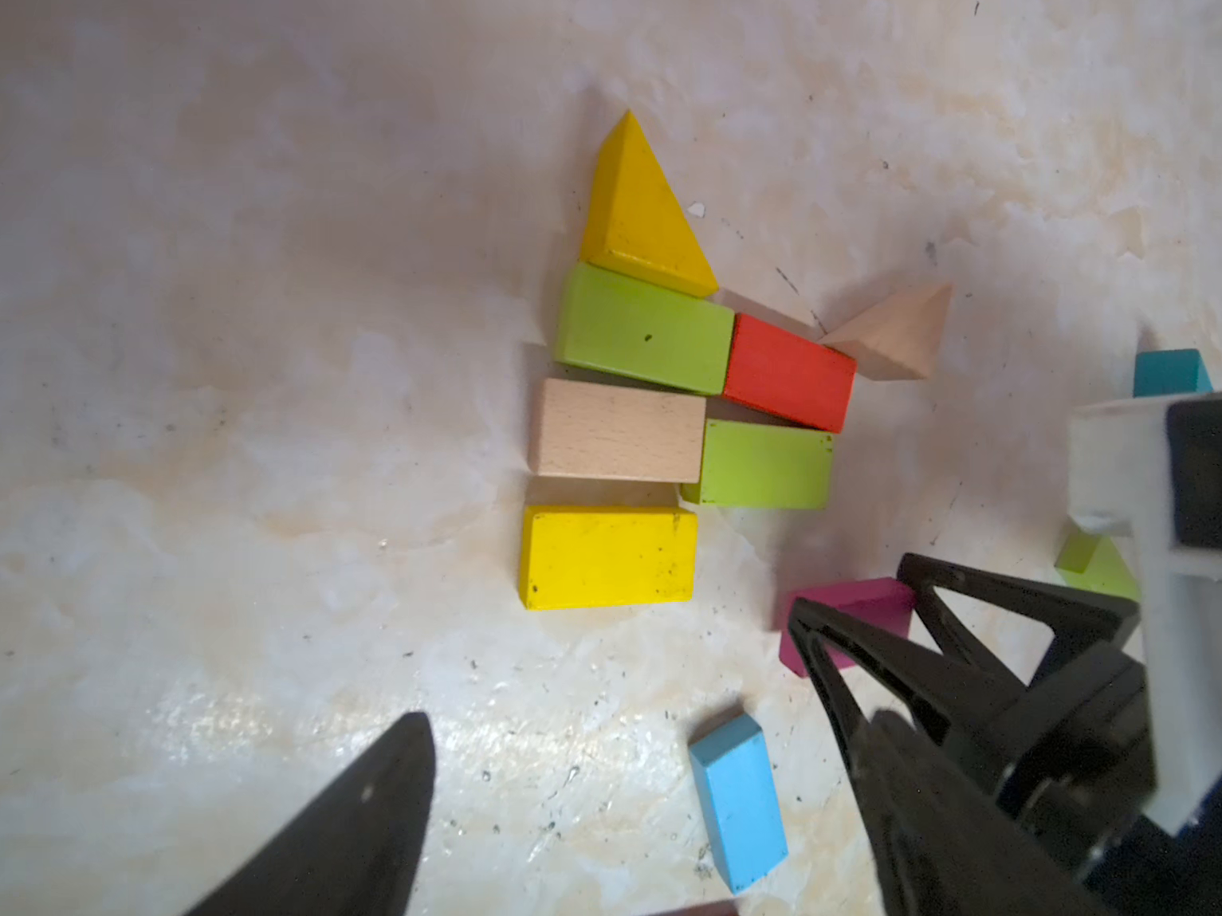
An arm moving in from the image's left side grabs the first object it reaches horizontally. Which is it, the tan triangular block located at (896, 334) or the yellow triangular block located at (642, 207)?
the yellow triangular block
Suppose the tan triangular block located at (896, 334) gets packed so it sits right over the yellow triangular block located at (642, 207). In the photo, does the tan triangular block located at (896, 334) move left or right?
left
